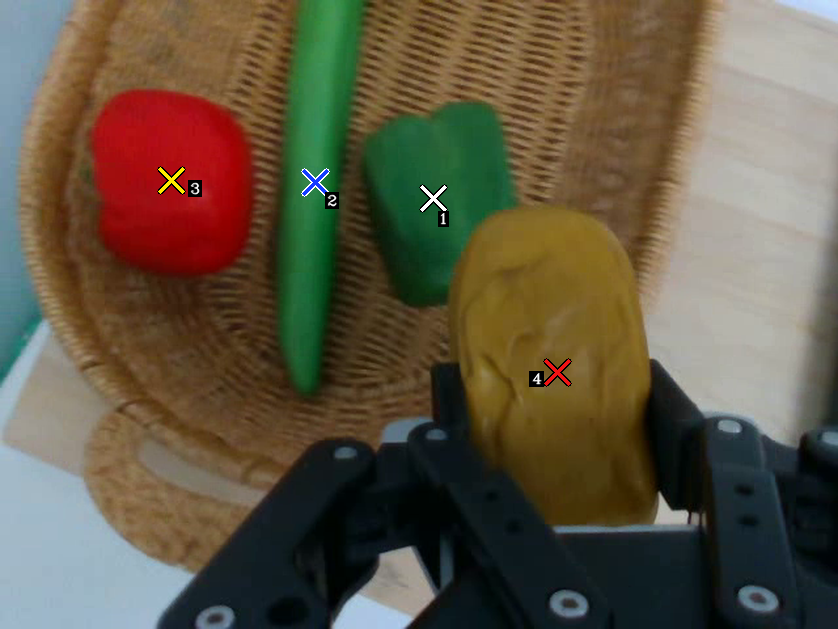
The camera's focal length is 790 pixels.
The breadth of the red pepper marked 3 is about 64 mm.
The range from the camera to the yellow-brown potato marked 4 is 169 mm.
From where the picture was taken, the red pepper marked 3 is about 326 mm away.
